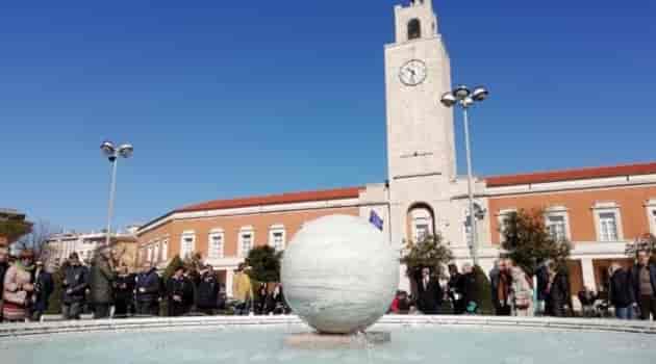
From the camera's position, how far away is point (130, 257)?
58031mm

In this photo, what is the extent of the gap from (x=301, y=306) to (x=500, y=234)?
29339mm

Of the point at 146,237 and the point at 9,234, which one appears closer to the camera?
the point at 9,234

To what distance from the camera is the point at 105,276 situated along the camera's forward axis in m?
9.40

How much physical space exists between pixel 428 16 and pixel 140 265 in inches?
1441

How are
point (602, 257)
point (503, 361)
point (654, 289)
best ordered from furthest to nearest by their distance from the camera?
point (602, 257), point (654, 289), point (503, 361)

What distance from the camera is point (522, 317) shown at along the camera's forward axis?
8297 mm

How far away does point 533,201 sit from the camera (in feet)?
107

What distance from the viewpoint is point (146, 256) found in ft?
165

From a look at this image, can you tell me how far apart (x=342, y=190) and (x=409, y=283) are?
11.1 metres

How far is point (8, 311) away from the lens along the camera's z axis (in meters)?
7.48

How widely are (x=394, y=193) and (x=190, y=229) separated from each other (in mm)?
19279

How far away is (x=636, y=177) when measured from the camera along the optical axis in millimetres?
30203

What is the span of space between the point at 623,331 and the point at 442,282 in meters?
24.4

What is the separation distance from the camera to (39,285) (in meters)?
10.2

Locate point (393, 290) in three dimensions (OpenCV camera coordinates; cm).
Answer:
(86, 143, 614)

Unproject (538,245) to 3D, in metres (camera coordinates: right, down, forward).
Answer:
(11.85, 3.60, 26.25)

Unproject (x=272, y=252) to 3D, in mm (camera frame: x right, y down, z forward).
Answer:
(-4151, 5238, 34812)

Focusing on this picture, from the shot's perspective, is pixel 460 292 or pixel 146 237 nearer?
pixel 460 292

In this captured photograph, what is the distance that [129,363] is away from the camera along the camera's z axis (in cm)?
453

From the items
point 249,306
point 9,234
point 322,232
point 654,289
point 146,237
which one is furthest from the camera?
point 146,237

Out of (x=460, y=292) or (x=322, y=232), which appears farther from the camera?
(x=460, y=292)

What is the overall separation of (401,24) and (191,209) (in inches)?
970
